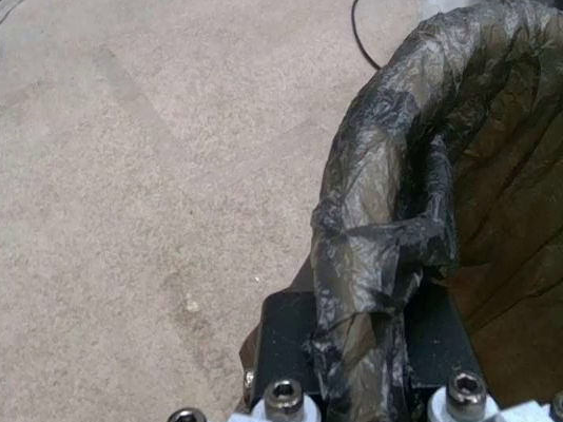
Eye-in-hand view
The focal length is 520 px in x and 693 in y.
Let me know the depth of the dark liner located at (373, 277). The z-distance from the camera to the dark liner located at (373, 277) is 11.4 cm.
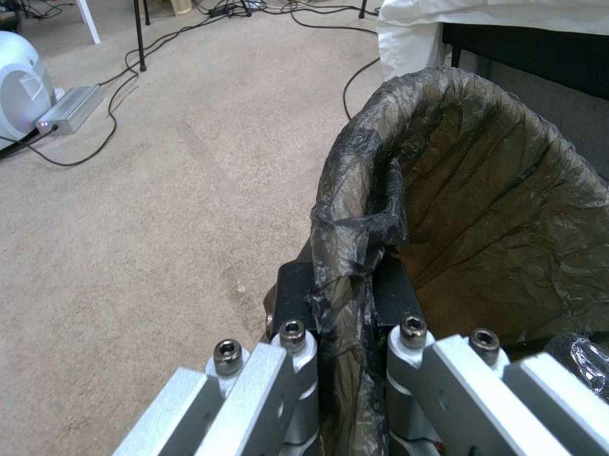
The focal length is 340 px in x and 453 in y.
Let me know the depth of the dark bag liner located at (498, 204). The z-distance from the camera to the dark bag liner located at (498, 204) is 19.4 cm.
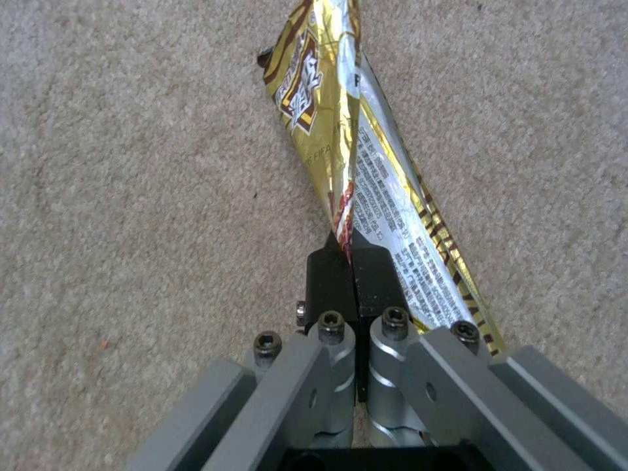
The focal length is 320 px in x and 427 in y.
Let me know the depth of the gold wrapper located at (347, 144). The z-distance from the camera to the gold wrapper located at (347, 144) is 11.8 cm.
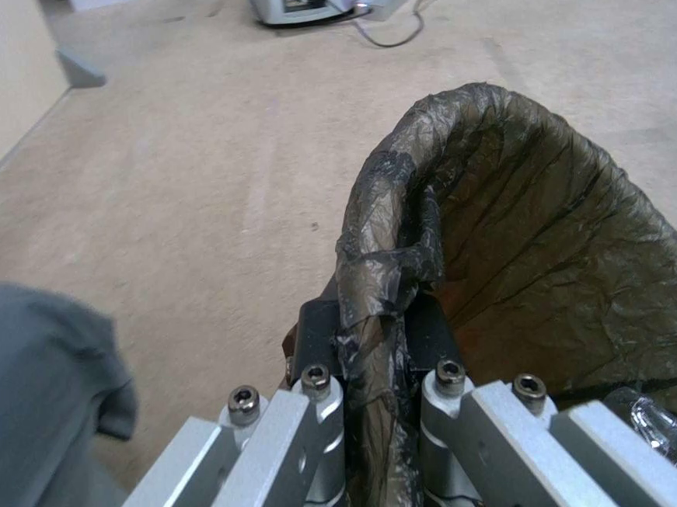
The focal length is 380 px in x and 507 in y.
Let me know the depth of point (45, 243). The z-distance from the camera to point (45, 243) is 84.7 cm.
